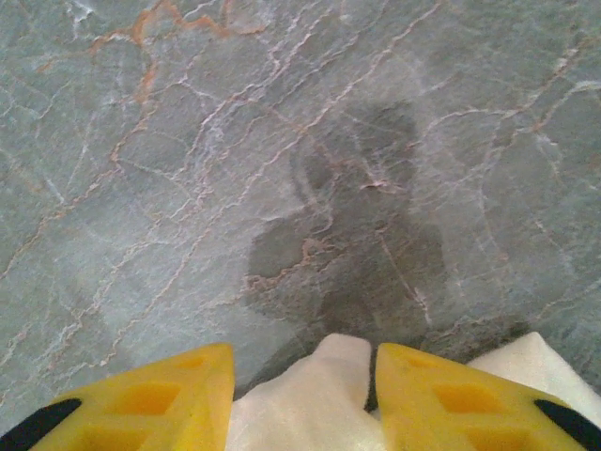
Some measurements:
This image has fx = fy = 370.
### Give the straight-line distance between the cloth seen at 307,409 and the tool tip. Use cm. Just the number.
1.6

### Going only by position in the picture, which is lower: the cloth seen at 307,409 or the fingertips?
the cloth seen at 307,409

